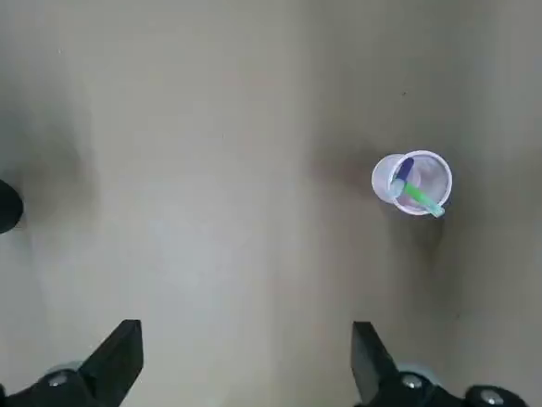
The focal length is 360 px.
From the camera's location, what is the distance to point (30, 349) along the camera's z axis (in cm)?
63.2

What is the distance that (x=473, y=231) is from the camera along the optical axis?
614mm

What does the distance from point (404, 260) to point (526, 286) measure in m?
0.225

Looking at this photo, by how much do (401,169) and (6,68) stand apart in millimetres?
642

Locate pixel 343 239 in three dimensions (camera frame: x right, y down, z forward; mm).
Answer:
(123, 62, 613)

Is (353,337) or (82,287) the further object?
(82,287)

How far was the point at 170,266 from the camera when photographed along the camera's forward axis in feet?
2.020

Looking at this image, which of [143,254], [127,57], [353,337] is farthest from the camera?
[143,254]

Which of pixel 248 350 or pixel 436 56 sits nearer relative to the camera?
pixel 436 56

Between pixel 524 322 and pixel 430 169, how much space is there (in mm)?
355

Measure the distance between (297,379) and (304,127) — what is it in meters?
0.448

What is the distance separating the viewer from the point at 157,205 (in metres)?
0.601

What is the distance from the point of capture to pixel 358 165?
59.7 cm

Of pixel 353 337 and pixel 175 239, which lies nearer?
pixel 353 337

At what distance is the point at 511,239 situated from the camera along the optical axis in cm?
61.6

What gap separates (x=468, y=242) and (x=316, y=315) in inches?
11.46

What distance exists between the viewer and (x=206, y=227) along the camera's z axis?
0.608m

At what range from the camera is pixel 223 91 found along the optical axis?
0.578 meters

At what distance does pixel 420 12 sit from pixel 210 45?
0.332 meters

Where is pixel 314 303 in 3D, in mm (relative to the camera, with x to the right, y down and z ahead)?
(76, 176, 627)

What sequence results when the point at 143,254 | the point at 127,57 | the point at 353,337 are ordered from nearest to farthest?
the point at 353,337, the point at 127,57, the point at 143,254

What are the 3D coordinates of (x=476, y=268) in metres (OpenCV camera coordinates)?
(0.358, 0.113, 0.622)

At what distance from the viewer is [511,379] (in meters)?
0.649
